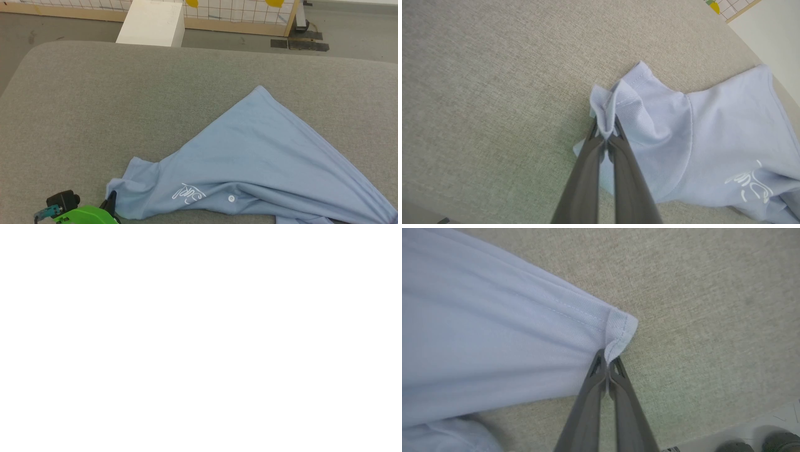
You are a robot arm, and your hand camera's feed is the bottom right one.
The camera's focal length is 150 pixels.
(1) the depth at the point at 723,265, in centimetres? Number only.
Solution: 10.5
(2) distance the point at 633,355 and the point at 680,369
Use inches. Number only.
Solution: 1.4
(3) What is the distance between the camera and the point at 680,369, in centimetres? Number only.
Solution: 11.2
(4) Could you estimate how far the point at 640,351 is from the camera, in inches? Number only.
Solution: 4.5
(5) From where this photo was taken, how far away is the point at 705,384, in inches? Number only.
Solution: 4.3
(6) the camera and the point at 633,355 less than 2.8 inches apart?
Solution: No.
